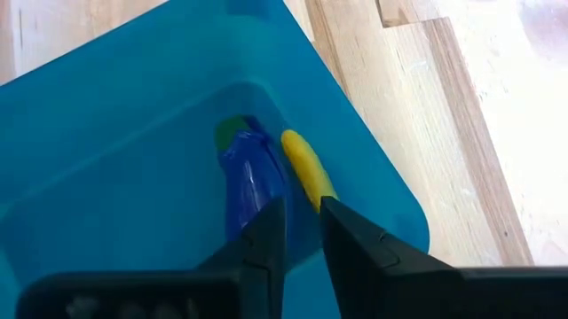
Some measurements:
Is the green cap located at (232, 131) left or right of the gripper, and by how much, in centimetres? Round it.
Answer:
4 cm left
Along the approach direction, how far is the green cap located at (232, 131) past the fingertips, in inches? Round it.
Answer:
2 in
